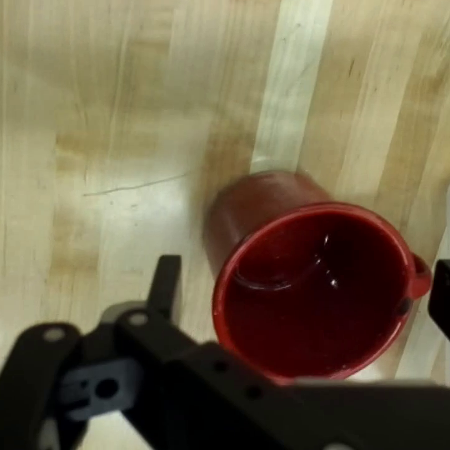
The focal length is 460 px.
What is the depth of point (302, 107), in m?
0.249
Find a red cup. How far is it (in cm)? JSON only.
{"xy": [322, 280], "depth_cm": 27.8}
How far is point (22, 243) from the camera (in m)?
0.252
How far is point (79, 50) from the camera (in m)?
0.223
